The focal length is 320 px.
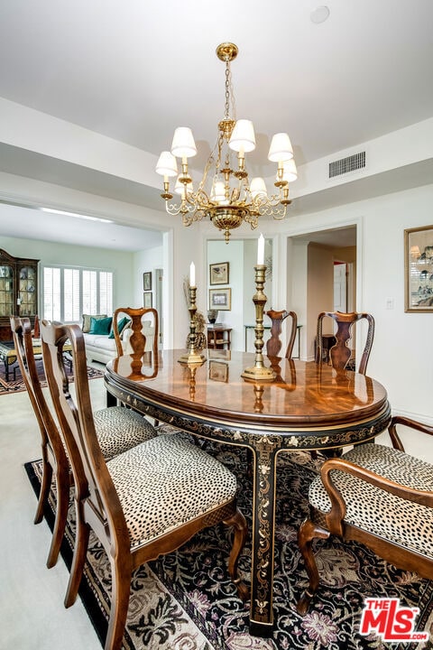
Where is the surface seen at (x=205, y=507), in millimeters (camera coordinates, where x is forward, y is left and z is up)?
(1078, 38, -619)

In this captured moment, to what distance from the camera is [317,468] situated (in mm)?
2148

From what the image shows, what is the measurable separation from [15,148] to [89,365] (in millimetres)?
4254

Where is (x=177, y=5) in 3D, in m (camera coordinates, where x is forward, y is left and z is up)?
(1.62, 0.20, 1.62)

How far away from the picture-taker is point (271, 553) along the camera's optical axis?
41.0 inches

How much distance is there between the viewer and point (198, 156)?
3.26 meters

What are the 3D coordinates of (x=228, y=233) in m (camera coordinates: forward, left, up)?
(2.56, -0.10, 0.74)

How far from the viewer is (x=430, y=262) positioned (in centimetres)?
313

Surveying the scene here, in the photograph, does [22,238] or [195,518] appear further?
[22,238]

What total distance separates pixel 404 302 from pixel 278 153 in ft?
7.44

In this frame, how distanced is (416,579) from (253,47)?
2786 mm

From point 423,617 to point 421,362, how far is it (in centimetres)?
275

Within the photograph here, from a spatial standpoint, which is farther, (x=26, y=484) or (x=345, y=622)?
(x=26, y=484)

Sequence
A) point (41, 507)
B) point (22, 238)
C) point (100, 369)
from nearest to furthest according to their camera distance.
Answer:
point (41, 507)
point (100, 369)
point (22, 238)

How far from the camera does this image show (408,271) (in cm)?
327

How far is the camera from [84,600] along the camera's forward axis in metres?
1.19

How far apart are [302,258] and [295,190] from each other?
2.91 metres

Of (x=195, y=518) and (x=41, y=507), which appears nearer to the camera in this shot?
(x=195, y=518)

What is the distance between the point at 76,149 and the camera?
274 cm

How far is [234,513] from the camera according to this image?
117 centimetres

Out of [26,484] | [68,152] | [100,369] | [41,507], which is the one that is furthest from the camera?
[100,369]

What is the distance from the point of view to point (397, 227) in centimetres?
336

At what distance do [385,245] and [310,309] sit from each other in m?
2.88
